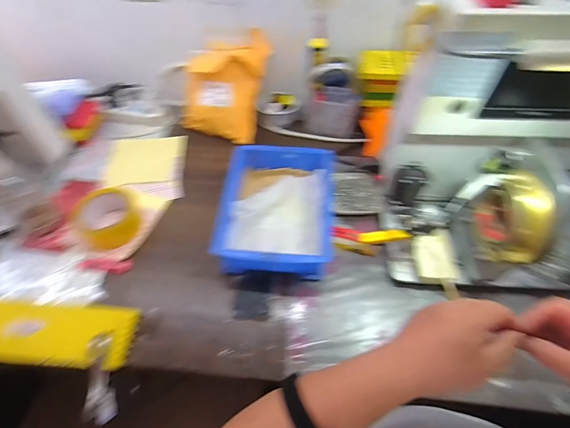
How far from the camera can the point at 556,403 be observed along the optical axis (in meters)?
0.417

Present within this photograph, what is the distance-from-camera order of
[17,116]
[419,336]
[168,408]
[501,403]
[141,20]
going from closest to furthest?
1. [419,336]
2. [501,403]
3. [17,116]
4. [141,20]
5. [168,408]

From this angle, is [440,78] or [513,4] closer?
[513,4]

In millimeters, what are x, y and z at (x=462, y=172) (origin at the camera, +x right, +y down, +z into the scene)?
(281, -66, 510)

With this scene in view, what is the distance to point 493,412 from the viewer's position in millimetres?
431

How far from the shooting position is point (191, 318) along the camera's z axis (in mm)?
502

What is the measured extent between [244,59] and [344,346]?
56.1cm

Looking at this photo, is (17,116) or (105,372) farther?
(17,116)

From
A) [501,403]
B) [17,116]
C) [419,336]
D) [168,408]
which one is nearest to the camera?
[419,336]

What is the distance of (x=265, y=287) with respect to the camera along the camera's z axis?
513 millimetres

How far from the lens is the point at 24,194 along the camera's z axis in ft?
1.820

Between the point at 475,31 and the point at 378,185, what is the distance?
28.9 cm

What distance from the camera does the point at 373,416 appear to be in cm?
28.6

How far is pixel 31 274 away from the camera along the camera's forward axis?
53.5 cm

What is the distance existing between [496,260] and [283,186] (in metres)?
0.357

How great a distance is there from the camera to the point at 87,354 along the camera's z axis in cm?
43.7

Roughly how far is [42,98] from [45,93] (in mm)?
15

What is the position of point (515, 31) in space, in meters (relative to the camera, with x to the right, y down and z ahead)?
(0.228, -0.181, 0.320)

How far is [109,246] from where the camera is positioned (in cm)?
55.5

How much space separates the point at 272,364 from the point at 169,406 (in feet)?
2.900

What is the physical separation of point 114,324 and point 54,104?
475 mm

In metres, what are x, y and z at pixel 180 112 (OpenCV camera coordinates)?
(-0.259, -0.250, 0.779)

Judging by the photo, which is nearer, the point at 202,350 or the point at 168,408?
the point at 202,350
